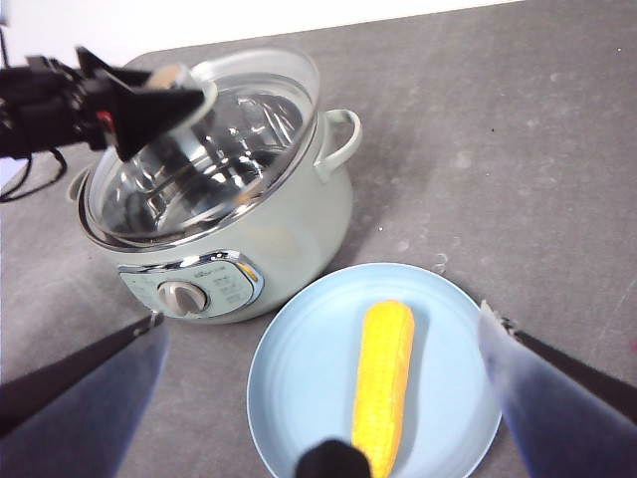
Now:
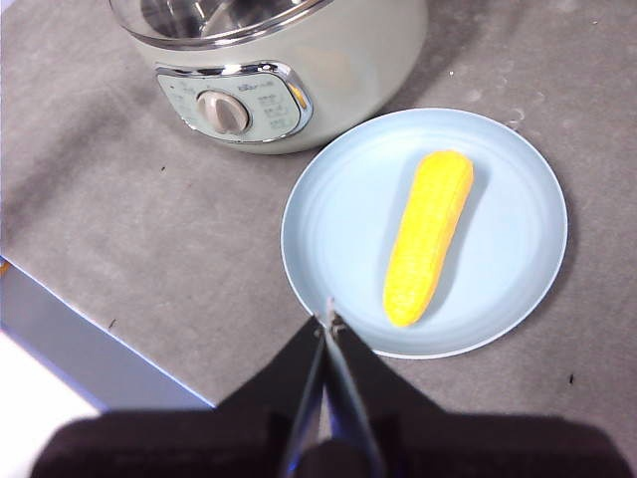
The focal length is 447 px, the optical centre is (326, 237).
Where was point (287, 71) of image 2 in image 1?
[236, 255]
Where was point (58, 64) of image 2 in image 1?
[23, 261]
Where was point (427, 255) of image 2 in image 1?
[386, 405]
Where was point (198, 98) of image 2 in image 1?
[158, 288]
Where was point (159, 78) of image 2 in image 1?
[122, 275]
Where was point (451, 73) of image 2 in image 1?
[380, 228]
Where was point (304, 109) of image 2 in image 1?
[255, 281]
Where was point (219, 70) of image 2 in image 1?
[177, 263]
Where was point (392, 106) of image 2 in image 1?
[335, 262]
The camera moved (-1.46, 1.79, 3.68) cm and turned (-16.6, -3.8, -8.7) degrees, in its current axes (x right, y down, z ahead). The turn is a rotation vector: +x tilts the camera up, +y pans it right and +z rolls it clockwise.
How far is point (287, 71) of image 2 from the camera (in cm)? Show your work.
Same point in image 1: (236, 255)
Lens distortion: small
Without the rotation = (236, 255) rotated by (16.6, 3.8, 8.7) degrees = (272, 112)
Shift in y = 112 - 71 = 41 px
Pixels from centre = 112 - 237 = -125 px
Depth = (focal length * move down - pixels from centre * move ahead) / shift = (447 * 1.79 - (-125) * 3.68) / 41 = (800.13 - (-460)) / 41 = 1260.13 / 41 = 30.7 cm
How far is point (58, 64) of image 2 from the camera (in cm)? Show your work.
Same point in image 1: (23, 261)
Lens distortion: small
Without the rotation = (23, 261) rotated by (16.6, 3.8, 8.7) degrees = (63, 87)
Shift in y = 87 - 64 = 23 px
Pixels from centre = 87 - 237 = -150 px
Depth = (focal length * move down - pixels from centre * move ahead) / shift = (447 * 1.79 - (-150) * 3.68) / 23 = (800.13 - (-552)) / 23 = 1352.13 / 23 = 58.8 cm
